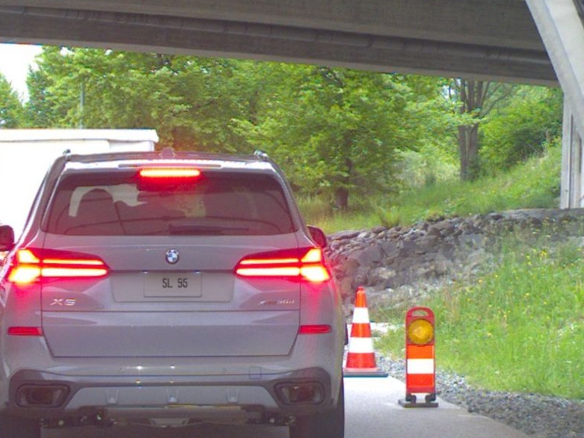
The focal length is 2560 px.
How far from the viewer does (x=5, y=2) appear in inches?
1521

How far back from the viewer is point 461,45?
48.2 metres

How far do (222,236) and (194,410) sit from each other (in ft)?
3.03

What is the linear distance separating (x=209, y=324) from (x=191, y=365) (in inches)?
9.9

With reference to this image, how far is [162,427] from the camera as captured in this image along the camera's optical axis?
1408cm

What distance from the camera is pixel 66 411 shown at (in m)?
13.8

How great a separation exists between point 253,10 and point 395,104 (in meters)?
18.9

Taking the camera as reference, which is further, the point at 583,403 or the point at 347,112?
the point at 347,112

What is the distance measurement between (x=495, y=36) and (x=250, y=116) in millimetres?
18302

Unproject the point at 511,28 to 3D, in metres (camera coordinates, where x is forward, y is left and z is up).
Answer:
(42.99, -3.69, 3.19)

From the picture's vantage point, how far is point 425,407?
60.7 feet

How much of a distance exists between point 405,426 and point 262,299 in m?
3.66

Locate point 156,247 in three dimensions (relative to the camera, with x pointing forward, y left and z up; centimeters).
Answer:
(1350, 71, -15)

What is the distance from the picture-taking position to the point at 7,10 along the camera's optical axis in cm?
4338

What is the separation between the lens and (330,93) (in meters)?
57.3

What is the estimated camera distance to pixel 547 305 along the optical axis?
91.5 feet

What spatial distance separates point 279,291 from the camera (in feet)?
44.4

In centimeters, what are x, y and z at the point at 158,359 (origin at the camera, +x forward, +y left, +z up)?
(1347, 70, -73)

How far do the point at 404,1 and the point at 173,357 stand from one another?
2870 centimetres
